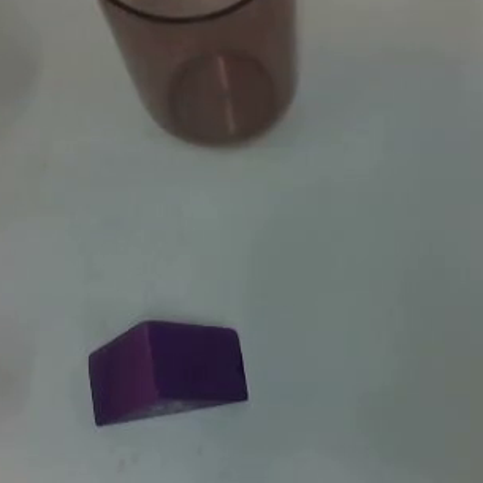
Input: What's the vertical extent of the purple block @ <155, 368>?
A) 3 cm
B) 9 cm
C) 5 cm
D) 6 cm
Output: A
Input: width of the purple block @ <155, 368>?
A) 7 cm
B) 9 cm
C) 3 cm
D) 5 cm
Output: C
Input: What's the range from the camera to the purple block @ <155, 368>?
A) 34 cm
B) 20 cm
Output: A
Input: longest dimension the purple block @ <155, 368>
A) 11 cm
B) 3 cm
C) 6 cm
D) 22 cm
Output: C
